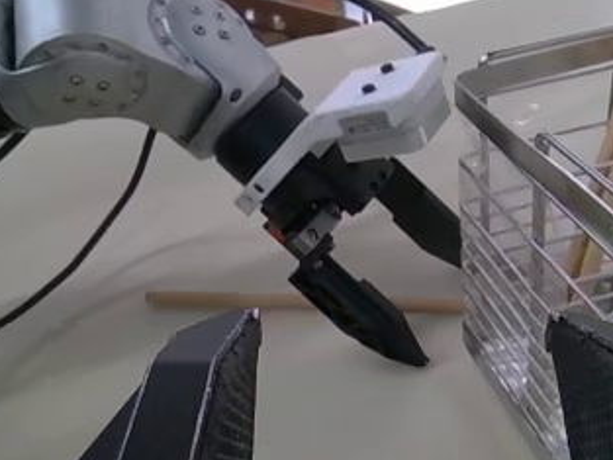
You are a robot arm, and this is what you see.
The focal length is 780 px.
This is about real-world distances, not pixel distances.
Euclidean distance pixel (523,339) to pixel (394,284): 12.9 cm
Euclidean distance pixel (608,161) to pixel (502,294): 6.4 cm
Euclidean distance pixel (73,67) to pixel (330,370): 18.1 cm
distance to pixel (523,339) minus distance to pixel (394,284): -12.3 cm
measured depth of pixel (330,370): 37.5 cm
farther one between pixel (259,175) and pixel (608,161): pixel (259,175)
